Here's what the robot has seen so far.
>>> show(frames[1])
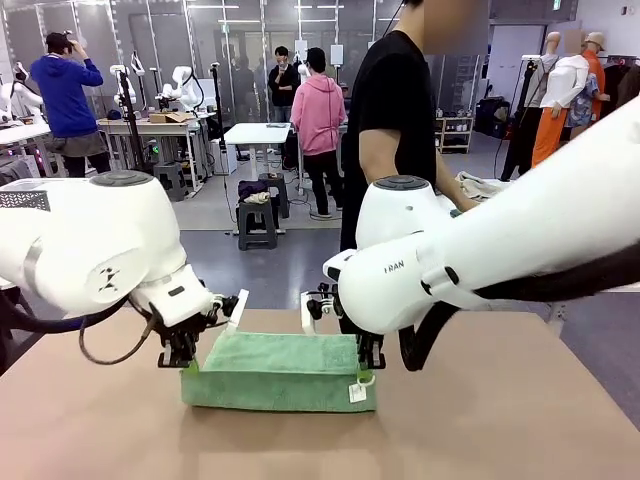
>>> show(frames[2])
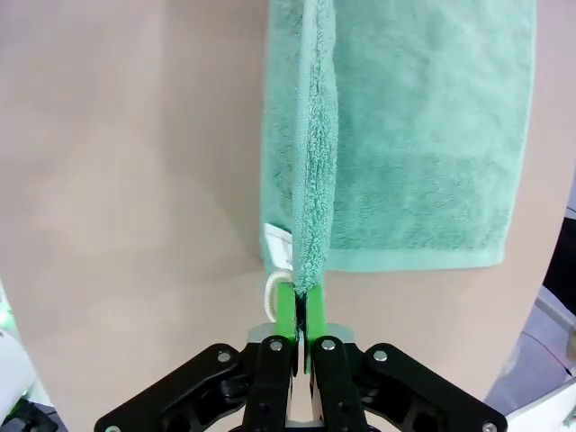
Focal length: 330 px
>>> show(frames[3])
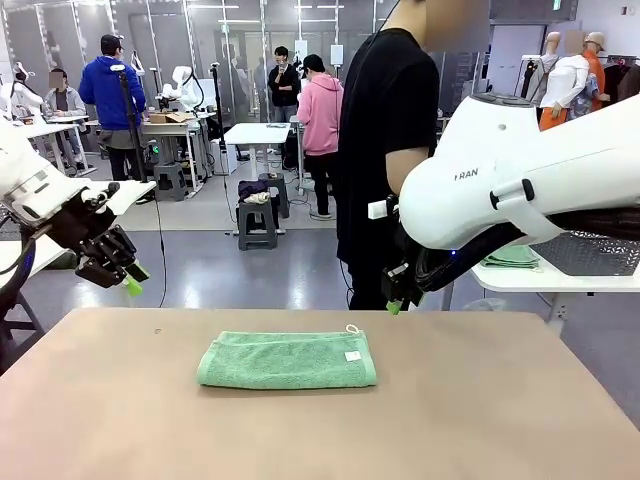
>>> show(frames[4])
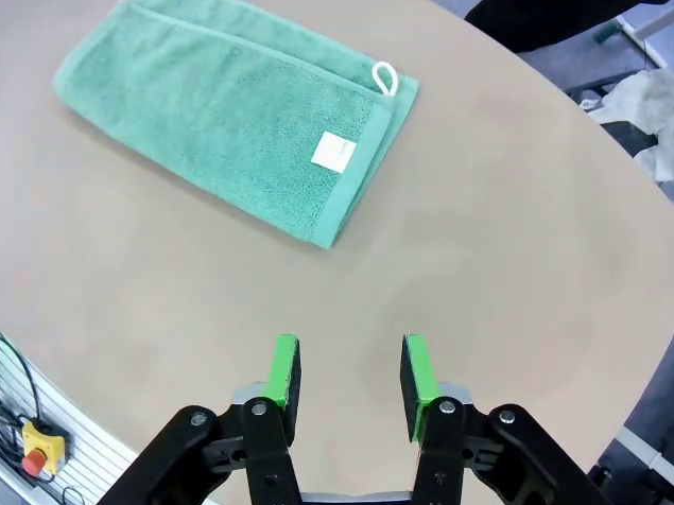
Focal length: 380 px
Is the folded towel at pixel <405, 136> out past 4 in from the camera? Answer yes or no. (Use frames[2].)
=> Yes.
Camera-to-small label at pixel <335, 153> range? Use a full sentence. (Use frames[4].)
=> Seen from the camera, the small label at pixel <335, 153> lies at a depth of 13.6 in.
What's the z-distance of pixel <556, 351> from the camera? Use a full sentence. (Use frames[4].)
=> Pixel <556, 351> has a depth from the camera of 14.1 in.
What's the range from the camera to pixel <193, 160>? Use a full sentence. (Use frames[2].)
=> The depth at pixel <193, 160> is 8.4 in.
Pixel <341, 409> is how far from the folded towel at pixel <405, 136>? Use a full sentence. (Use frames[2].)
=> Measured in 3D, the distance from the folded towel at pixel <405, 136> to pixel <341, 409> is 8.0 in.
